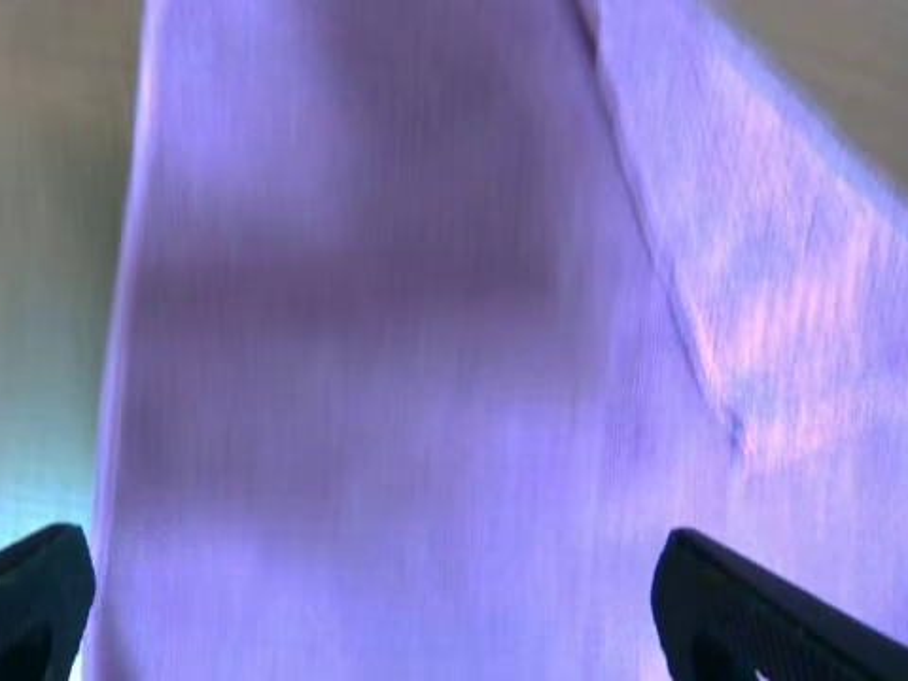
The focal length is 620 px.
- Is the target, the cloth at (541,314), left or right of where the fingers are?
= right
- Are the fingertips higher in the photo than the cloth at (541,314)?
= no
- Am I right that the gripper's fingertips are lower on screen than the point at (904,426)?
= yes
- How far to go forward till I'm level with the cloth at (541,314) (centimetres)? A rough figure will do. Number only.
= 10
